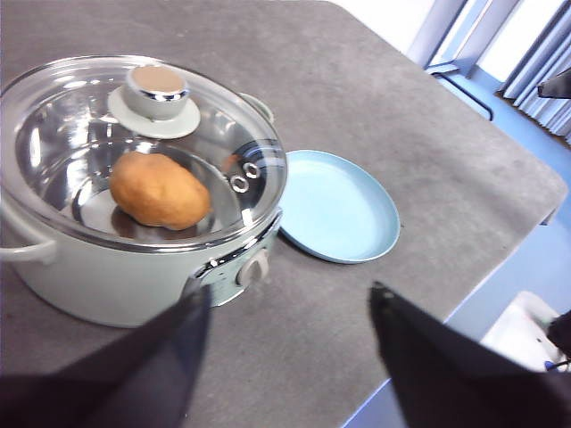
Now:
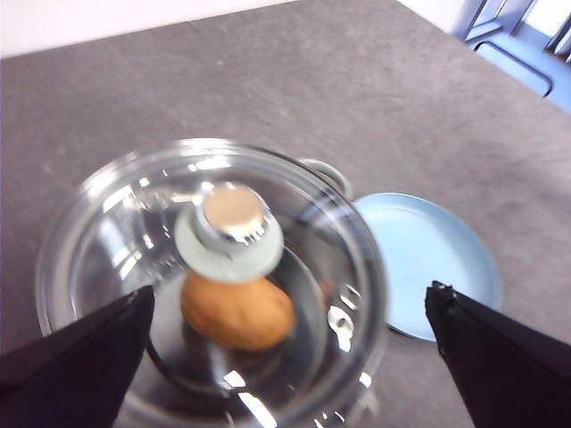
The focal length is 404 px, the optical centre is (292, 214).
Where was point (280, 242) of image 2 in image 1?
[197, 121]
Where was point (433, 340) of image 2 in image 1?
[337, 262]
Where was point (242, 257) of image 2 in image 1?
[161, 121]
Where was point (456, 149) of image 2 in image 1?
[384, 132]
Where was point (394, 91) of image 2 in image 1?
[338, 82]
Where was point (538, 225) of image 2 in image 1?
[445, 197]
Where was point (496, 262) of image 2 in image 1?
[403, 218]
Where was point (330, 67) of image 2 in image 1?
[283, 55]
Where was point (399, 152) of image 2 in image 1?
[333, 127]
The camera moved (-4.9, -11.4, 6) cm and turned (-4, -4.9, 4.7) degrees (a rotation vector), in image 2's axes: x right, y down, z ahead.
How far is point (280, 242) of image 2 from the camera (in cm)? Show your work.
Same point in image 1: (197, 121)
Lens distortion: small
Corrected for the turn = (197, 121) rotated by (4, 4.9, -4.7) degrees = (223, 99)
Shift in y = 99 − 242 = -143 px
Pixels from centre = 99 − 214 = -115 px
Depth = (focal length × move down − pixels from centre × move ahead) / shift = (404 × (-11.4) − (-115) × 6) / (-143) = (-4605.6 − (-690)) / (-143) = -3915.6 / (-143) = 27.4 cm
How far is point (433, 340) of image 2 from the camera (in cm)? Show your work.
Same point in image 1: (337, 262)
Lens distortion: small
Corrected for the turn = (337, 262) rotated by (4, 4.9, -4.7) degrees = (375, 229)
Shift in y = 229 − 340 = -111 px
Pixels from centre = 229 − 214 = 15 px
Depth = (focal length × move down − pixels from centre × move ahead) / shift = (404 × (-11.4) − 15 × 6) / (-111) = (-4605.6 − 90) / (-111) = -4695.6 / (-111) = 42.3 cm
